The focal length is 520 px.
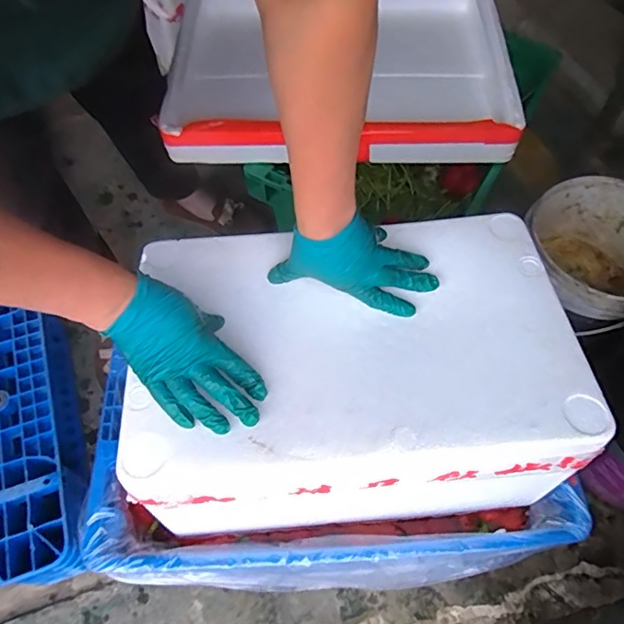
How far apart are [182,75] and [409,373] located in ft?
2.364

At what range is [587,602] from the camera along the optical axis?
2.649 feet

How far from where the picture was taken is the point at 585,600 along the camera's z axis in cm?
80.8

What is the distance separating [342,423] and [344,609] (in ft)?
1.520

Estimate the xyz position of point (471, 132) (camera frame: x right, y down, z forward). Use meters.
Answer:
(0.257, -0.290, 0.845)

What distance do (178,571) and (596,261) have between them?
915 mm

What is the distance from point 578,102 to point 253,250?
116.3cm

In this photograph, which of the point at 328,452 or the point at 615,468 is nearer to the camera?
the point at 328,452

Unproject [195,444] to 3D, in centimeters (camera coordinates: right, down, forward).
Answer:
(-10.8, 12.3, 48.5)

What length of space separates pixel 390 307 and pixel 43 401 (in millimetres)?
607

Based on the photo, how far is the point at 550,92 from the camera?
1.412 m

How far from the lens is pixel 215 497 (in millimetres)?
500

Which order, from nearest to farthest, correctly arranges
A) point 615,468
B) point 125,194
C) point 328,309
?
point 328,309, point 615,468, point 125,194

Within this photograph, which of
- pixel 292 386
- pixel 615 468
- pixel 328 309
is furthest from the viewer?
pixel 615 468

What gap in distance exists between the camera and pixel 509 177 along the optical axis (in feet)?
4.227

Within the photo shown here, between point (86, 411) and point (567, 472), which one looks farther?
point (86, 411)

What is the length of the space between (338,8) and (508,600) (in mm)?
853

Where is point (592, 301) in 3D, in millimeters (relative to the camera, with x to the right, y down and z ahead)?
(437, -16, 818)

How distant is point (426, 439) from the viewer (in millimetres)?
483

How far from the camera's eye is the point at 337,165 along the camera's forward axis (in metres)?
0.430

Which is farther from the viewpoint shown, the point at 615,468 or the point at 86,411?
the point at 86,411

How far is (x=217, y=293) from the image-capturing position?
603 millimetres

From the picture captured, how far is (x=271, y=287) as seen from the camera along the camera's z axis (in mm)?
605
